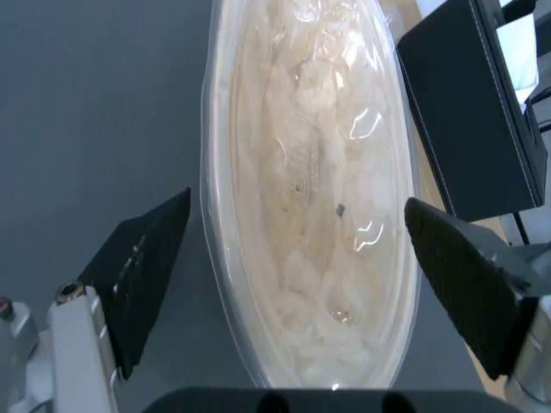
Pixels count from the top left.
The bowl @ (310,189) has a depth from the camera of 17.8 centimeters.
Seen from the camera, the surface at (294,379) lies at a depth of 11.4 centimeters.
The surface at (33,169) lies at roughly 11.9 centimeters from the camera.
